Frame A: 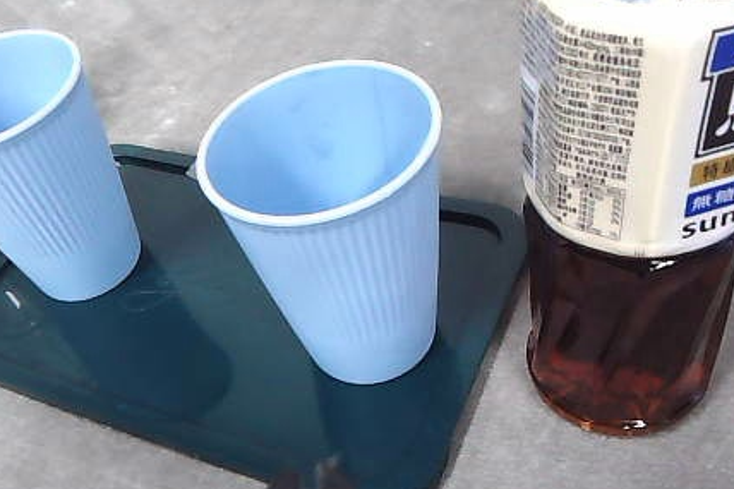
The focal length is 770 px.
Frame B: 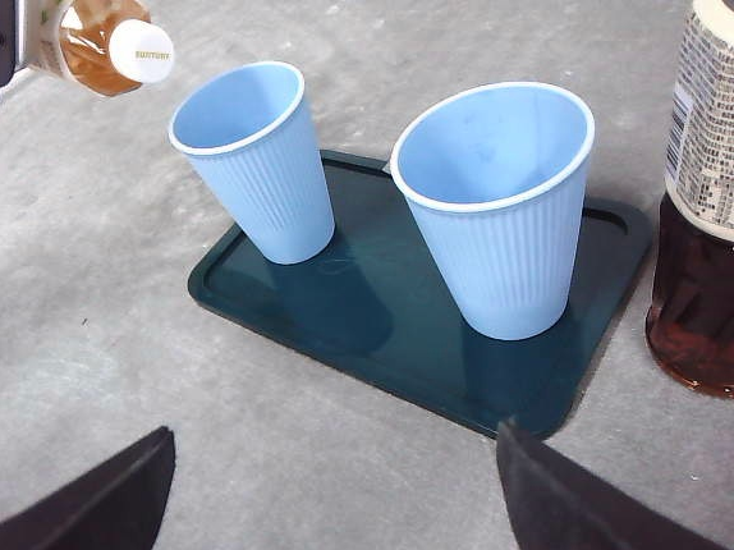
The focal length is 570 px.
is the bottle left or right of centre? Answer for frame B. Left
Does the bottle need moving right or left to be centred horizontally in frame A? Left
